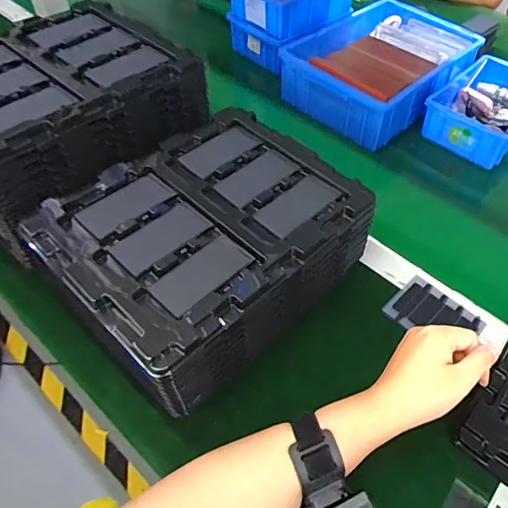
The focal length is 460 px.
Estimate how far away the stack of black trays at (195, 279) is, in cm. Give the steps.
Edges: (94, 336), (315, 151)
Actual size ≈ 29.7 cm
Size in the image = √((315 − 94)² + (336 − 151)²) = 288 px
Distance from the camera = focal length × actual size ÷ size in the image = 460 × 29.7 ÷ 288 = 47.4 cm
